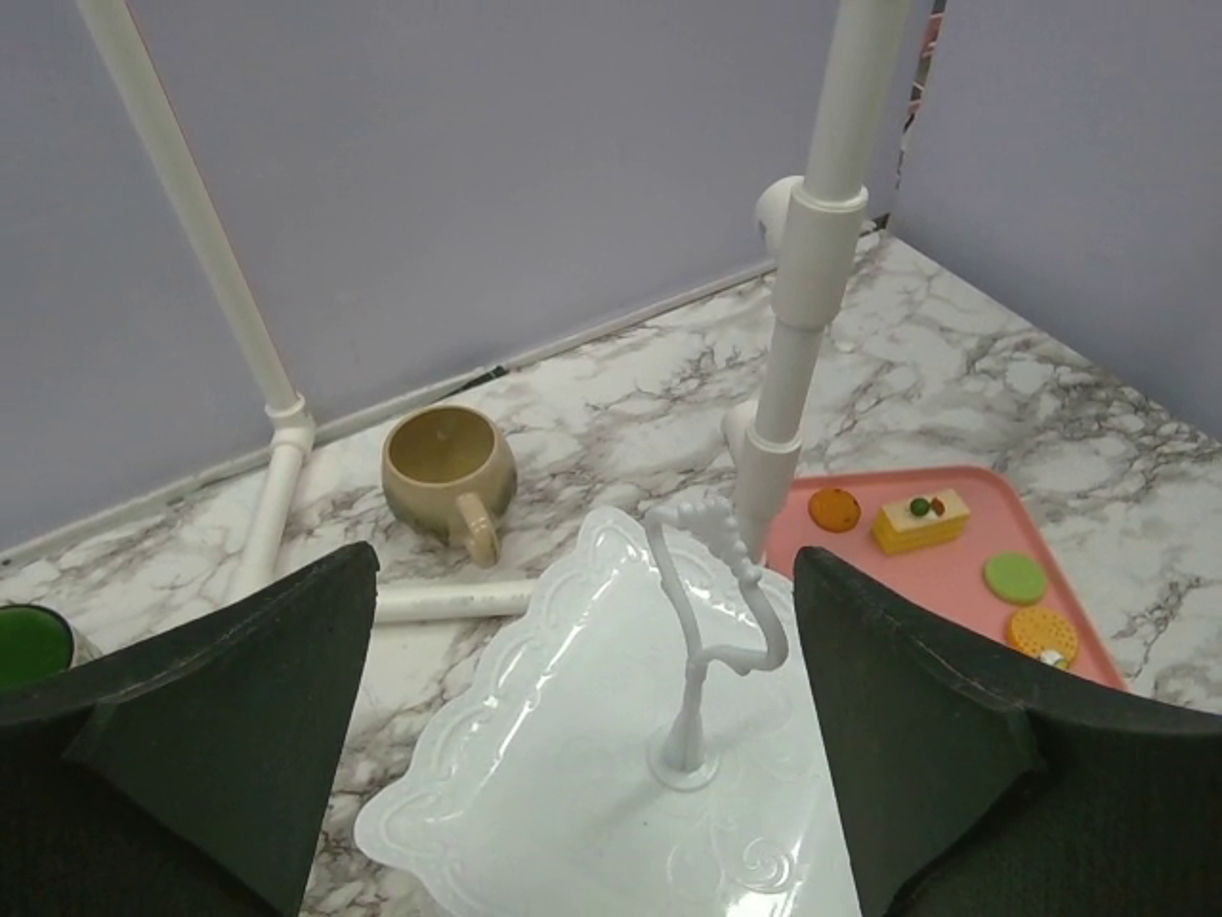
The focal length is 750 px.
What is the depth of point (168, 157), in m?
0.476
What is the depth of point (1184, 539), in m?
0.600
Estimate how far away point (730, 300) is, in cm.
82.0
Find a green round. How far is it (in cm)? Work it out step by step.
Pixel: (1016, 577)
Edges: (984, 578), (1047, 578)
Span in the image = 1047 - 984 = 63 px
Physical span ≈ 4.8 cm
Distance = focal length × physical span / span in the image = 750 × 4.8 / 63 = 57.1 cm
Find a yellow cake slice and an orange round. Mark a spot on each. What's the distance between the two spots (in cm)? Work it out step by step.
Yellow cake slice: pixel (902, 530), depth ≈ 56.7 cm
Orange round: pixel (833, 507), depth ≈ 61.6 cm
Difference in the image plane ≈ 4.1 cm
Depth difference = 61.6 - 56.7 = 4.9 cm
Total distance = √(difference in the image plane² + depth difference²) = √(4.1² + 4.9²) = 6.4 cm
